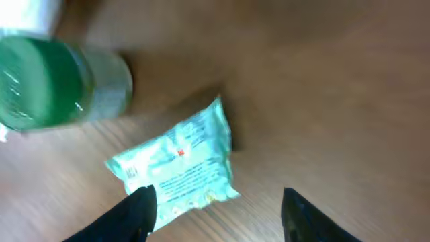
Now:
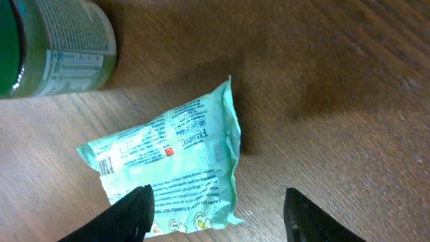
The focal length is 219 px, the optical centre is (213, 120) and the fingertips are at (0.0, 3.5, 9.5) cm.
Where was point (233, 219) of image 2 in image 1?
[231, 191]
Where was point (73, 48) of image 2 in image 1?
[108, 87]
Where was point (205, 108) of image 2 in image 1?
[204, 118]
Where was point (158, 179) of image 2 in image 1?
[174, 173]
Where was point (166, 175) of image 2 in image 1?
[180, 169]
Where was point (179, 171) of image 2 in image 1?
[190, 164]
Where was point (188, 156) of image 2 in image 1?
[195, 152]
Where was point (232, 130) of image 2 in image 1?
[224, 131]
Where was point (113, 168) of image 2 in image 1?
[137, 172]
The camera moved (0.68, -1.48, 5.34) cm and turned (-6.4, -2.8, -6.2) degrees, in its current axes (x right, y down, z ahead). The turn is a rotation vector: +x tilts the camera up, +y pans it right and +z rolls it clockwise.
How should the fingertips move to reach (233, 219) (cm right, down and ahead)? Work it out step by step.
In image 1: (231, 191)
Lens distortion: small
With the camera's turn undone = (231, 191) rotated by (6.4, 2.8, 6.2) degrees = (235, 167)
Parallax in y = 167 - 219 = -52 px
Pixels from centre = 167 - 120 = 47 px
Depth = (focal length * move down - pixels from centre * move ahead) / parallax = (219 * (-1.48) - 47 * 5.34) / (-52) = (-324.12 - 250.98) / (-52) = -575.1 / (-52) = 11.1 cm
Right of the camera = (x - centre x) * depth / focal length = (233 - 213) * 11.1 / 219 = 1.0 cm
Down from the camera = (y - centre y) * depth / focal length = (219 - 120) * 11.1 / 219 = 5.0 cm
From the fingertips = (right, down, depth) - fingertips = (1.0, 5.0, 11.1) - (0.0, 3.5, 9.5) = (1.0, 1.5, 1.6) cm
Would closing now pinch that exact spot? no
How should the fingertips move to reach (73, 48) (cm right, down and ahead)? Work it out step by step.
In image 1: (108, 87)
Lens distortion: small
With the camera's turn undone = (108, 87) rotated by (6.4, 2.8, 6.2) degrees = (124, 52)
Parallax in x = 124 - 73 = 51 px
Pixels from centre = 124 - 213 = -89 px
Depth = (focal length * move right - pixels from centre * move ahead) / parallax = (219 * 0.68 - (-89) * 5.34) / 51 = (148.92 - (-475.26)) / 51 = 624.18 / 51 = 12.2 cm
Right of the camera = (x - centre x) * depth / focal length = (73 - 213) * 12.2 / 219 = -7.8 cm
Down from the camera = (y - centre y) * depth / focal length = (48 - 120) * 12.2 / 219 = -4.0 cm
From the fingertips = (right, down, depth) - fingertips = (-7.8, -4.0, 12.2) - (0.0, 3.5, 9.5) = (-7.8, -7.5, 2.7) cm
Would closing now pinch that exact spot? no
